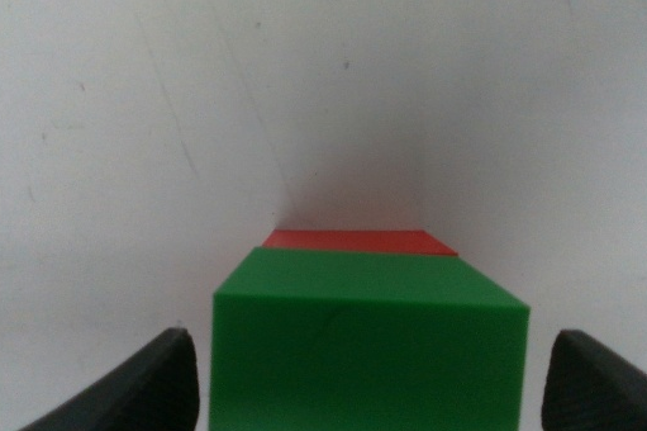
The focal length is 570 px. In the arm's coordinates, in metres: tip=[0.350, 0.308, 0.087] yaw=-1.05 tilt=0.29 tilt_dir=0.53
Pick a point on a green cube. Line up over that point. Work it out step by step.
Green cube: at (367, 359)
Spot straight below the gripper: (370, 377)
Offset right in the picture ≈ -0.001 m
Offset up in the picture ≈ 0.009 m
Picture right, in the arm's axes = (cos(yaw), sin(yaw)) = (cos(-1.05), sin(-1.05)) = (0.498, -0.867)
Picture up, in the arm's axes = (-sin(yaw), cos(yaw)) = (0.867, 0.498)
Move = offset right × picture right + offset up × picture up = -0.001 × (0.498, -0.867) + 0.009 × (0.867, 0.498) = (0.007, 0.005) m
New position = tip + move = (0.350, 0.308) + (0.007, 0.005) = (0.357, 0.313) m
Distance to move = √(0.007² + 0.005²) = 0.009 m
Lined up already (within 0.02 m)? 0.009 < 0.02, so yes
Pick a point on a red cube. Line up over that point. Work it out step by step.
Red cube: at (361, 241)
Spot straight below the gripper: (370, 377)
Offset right in the picture ≈ 0.000 m
Offset up in the picture ≈ 0.023 m
Picture right, in the arm's axes = (cos(yaw), sin(yaw)) = (cos(-1.05), sin(-1.05)) = (0.498, -0.867)
Picture up, in the arm's axes = (-sin(yaw), cos(yaw)) = (0.867, 0.498)
Move = offset right × picture right + offset up × picture up = 0.000 × (0.498, -0.867) + 0.023 × (0.867, 0.498) = (0.020, 0.011) m
New position = tip + move = (0.350, 0.308) + (0.020, 0.011) = (0.370, 0.319) m
Distance to move = √(0.020² + 0.011²) = 0.023 m
Lined up already (within 0.02 m)? 0.023 ≥ 0.02, so no
